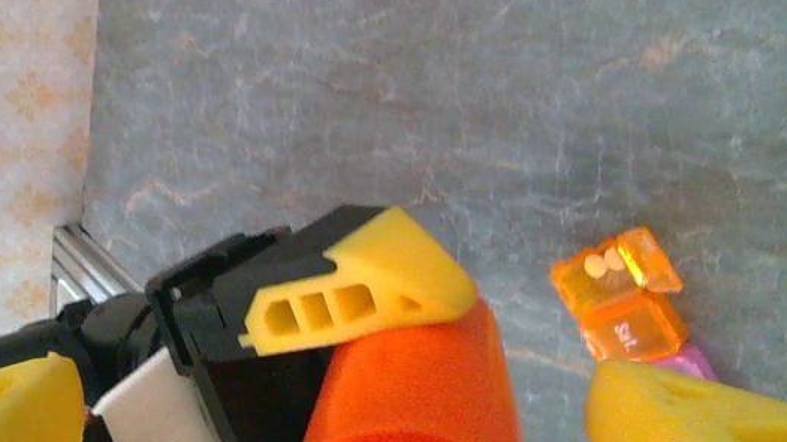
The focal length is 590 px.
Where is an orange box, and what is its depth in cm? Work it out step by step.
Position in the image: (642, 328)
Endpoints: (589, 350), (676, 315)
Size in the image = √((676 − 589)² + (350 − 315)²) = 94 px
True size ≈ 4.4 cm
Distance = focal length × true size / size in the image = 590 × 4.4 / 94 = 27.6 cm
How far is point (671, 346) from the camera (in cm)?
26.3
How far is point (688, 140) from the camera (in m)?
0.267
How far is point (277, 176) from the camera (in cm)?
46.2
